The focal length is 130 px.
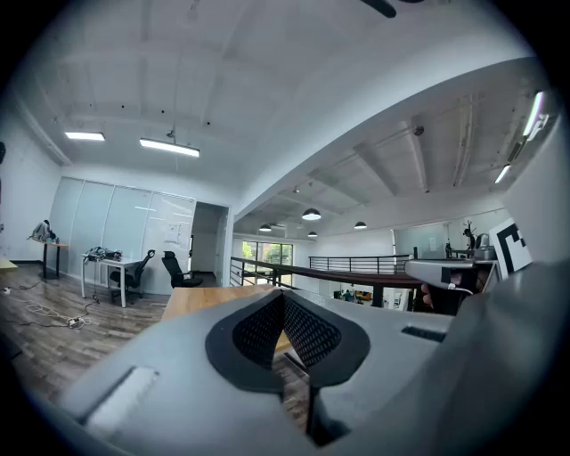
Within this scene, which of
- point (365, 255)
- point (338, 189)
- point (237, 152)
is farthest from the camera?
point (365, 255)

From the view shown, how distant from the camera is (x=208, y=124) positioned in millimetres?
2197

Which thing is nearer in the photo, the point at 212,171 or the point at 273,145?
the point at 273,145

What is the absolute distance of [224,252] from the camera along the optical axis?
124.38 inches

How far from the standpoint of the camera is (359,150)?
279.1cm

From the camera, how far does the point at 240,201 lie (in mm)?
3399

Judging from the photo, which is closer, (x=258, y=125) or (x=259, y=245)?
(x=258, y=125)

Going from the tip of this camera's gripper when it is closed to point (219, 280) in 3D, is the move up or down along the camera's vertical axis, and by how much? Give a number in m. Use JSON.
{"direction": "down", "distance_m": 1.499}

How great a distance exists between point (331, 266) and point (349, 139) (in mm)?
7011

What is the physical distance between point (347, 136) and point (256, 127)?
2.211 m

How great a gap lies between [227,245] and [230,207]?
38.69 inches

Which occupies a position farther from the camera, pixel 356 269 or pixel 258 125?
pixel 356 269

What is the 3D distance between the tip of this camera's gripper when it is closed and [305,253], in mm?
8324

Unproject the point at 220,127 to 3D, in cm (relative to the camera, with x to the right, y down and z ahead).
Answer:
(-131.6, -206.8, 231.9)

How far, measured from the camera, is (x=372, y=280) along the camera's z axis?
0.716m

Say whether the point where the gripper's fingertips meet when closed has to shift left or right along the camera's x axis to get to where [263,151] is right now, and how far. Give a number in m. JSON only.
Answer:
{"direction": "left", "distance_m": 0.419}

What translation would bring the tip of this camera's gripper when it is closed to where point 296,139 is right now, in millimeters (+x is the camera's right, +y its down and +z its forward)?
(174, -1222, 1523)

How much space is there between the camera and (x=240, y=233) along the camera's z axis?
5924mm

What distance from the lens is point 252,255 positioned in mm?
6762

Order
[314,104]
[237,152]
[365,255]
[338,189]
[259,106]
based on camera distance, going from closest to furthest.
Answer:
[314,104] < [259,106] < [237,152] < [338,189] < [365,255]

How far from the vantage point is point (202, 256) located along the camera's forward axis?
5304mm

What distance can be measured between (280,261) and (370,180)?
605.1 cm

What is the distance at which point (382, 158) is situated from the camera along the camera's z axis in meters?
2.925

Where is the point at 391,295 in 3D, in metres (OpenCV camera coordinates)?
(4.658, 3.004, 4.433)

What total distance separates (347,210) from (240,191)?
17.751ft

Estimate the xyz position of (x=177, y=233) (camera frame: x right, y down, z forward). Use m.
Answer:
(-2.394, 0.193, 2.604)

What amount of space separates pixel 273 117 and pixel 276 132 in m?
0.343
